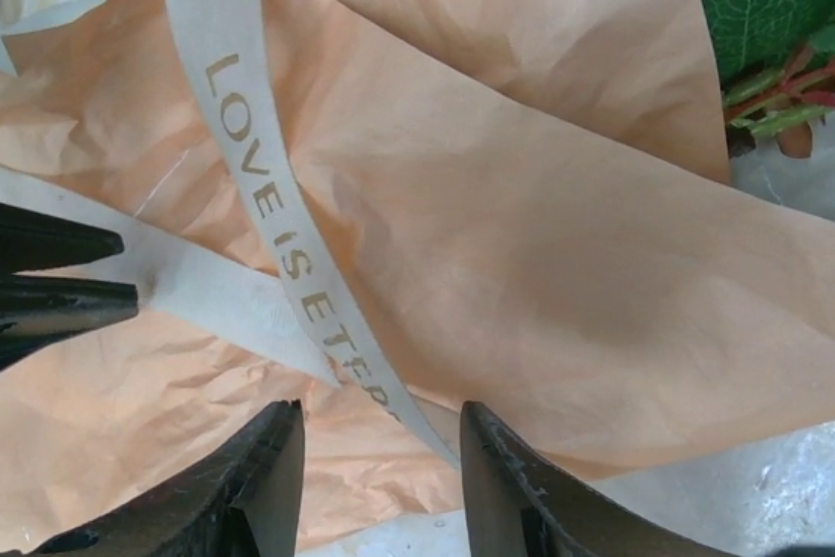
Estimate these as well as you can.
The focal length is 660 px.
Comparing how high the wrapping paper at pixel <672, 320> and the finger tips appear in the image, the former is higher.
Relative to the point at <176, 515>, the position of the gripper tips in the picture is higher.
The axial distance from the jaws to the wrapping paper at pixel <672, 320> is 1.3 centimeters.
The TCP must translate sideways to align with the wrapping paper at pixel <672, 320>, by 6.5 centimeters to the right.
